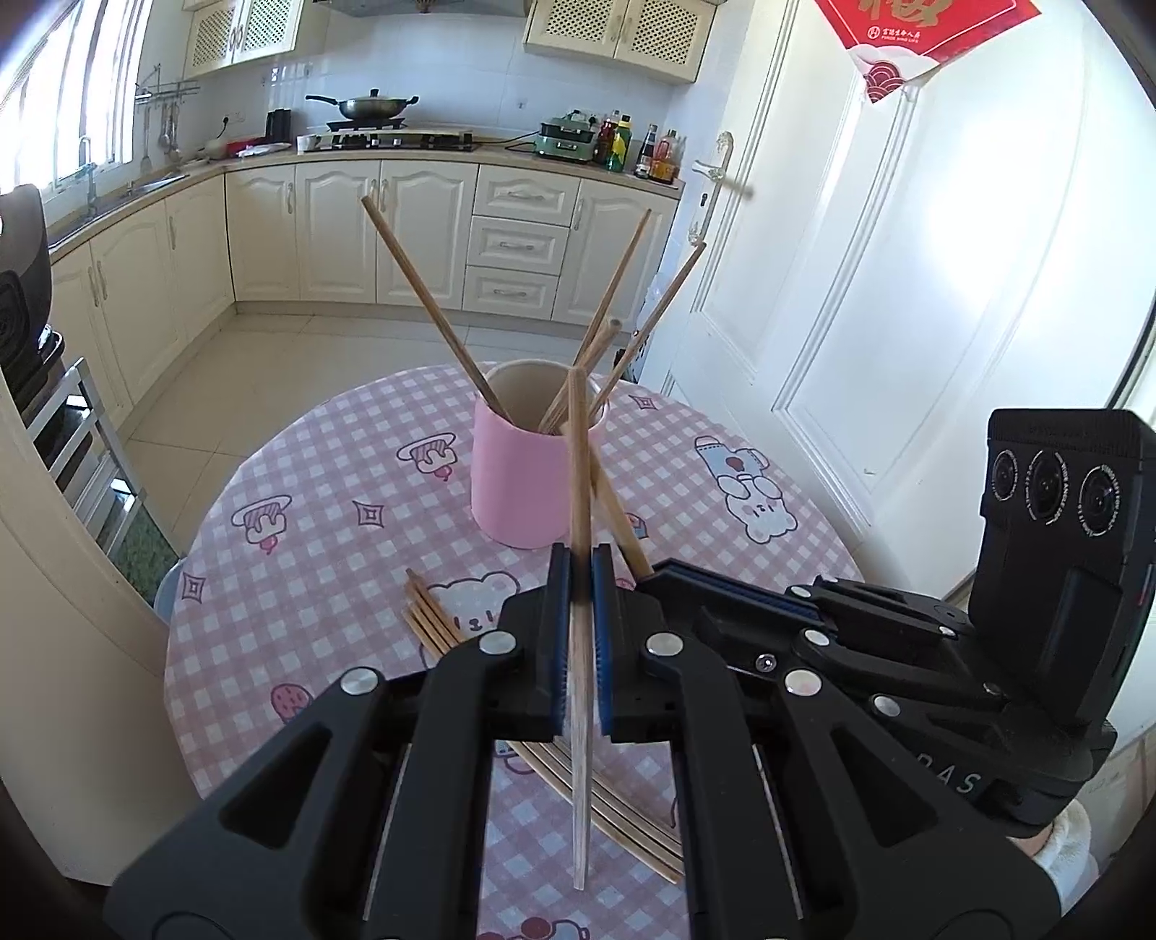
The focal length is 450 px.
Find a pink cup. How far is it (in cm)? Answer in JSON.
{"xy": [519, 471], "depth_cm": 25.9}
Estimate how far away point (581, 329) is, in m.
1.983
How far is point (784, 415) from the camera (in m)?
0.612
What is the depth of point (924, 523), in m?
0.373
